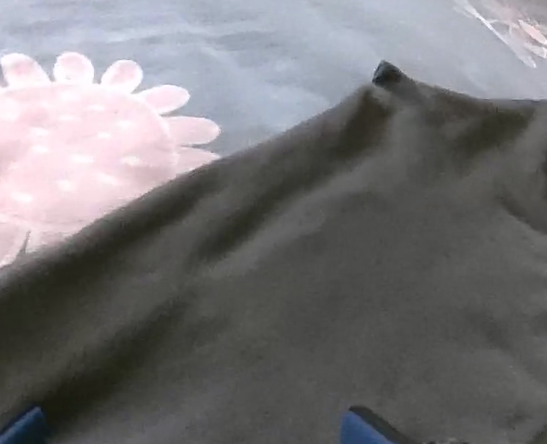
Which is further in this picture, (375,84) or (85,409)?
(375,84)

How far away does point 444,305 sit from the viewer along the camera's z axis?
9.44 inches

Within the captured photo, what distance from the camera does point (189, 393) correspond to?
0.165 metres

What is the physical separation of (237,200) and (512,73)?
0.366 m

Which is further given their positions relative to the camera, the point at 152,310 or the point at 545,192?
the point at 545,192

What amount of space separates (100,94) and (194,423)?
6.28 inches

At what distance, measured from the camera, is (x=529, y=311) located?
268 mm

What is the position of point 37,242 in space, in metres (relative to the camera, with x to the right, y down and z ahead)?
(-0.086, 0.006, 0.186)

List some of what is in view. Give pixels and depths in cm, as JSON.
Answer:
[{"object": "dark garment", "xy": [310, 303], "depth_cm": 20.4}]

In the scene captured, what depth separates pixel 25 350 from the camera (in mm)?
149

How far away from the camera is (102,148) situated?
8.86 inches

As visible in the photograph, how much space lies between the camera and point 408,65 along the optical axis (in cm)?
37.2

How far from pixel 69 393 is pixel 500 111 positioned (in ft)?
1.111

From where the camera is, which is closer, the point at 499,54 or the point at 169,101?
the point at 169,101

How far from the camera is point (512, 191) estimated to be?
0.326 m

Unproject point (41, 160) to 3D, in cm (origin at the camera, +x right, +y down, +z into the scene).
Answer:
(-9.4, -2.7, 20.9)

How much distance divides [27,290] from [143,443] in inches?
2.36

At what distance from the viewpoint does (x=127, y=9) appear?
0.295m
